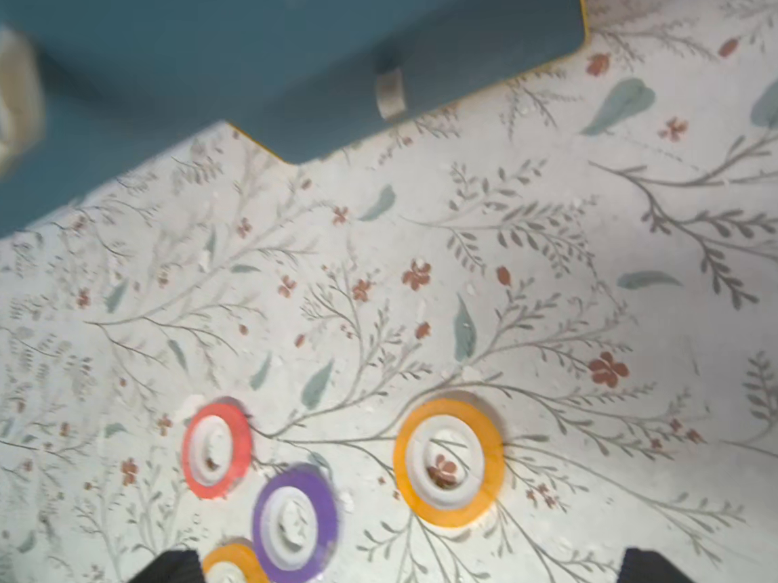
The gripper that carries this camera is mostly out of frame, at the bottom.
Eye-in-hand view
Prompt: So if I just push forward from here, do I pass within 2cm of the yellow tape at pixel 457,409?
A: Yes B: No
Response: B

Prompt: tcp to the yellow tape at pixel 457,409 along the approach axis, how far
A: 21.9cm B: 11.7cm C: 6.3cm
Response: B

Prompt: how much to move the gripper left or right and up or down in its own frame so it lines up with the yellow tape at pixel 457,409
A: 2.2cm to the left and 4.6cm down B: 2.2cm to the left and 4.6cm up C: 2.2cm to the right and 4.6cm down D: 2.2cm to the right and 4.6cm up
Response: C

